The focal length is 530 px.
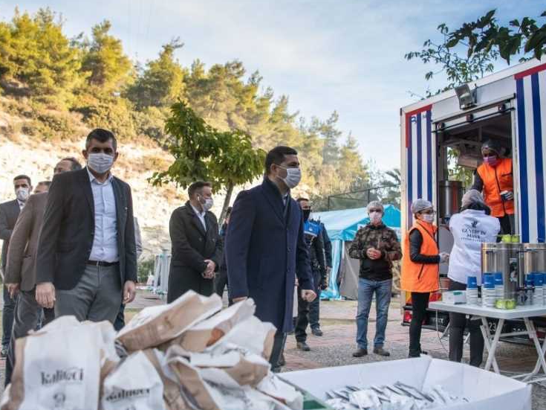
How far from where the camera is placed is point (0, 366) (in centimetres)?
548

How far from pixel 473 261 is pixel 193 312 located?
3990 mm

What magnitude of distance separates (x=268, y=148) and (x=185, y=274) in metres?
39.6

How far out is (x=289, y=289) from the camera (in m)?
3.56

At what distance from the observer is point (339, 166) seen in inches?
2345

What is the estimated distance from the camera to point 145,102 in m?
35.3

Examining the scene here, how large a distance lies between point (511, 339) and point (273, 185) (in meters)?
3.72

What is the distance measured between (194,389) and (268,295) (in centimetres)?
191

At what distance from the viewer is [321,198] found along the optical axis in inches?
1406

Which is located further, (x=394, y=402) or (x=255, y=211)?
(x=255, y=211)

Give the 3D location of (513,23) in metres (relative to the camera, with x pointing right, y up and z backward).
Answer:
(2.04, 1.54, -4.55)

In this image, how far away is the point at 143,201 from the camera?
93.7ft

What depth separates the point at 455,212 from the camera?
23.0 feet

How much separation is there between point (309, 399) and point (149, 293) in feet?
46.9

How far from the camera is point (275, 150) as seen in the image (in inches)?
147

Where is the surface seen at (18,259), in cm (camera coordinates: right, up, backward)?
(-197, -42, -411)

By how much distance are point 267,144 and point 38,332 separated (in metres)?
44.3

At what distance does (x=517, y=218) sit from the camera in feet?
18.1

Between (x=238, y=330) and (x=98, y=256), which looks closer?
(x=238, y=330)

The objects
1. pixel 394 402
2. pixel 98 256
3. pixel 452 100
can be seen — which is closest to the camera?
pixel 394 402

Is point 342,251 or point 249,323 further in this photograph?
point 342,251

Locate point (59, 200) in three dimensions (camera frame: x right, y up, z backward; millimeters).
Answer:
(-1358, 28, -3364)

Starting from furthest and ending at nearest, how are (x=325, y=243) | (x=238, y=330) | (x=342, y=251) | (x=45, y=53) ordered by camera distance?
(x=45, y=53) > (x=342, y=251) > (x=325, y=243) > (x=238, y=330)
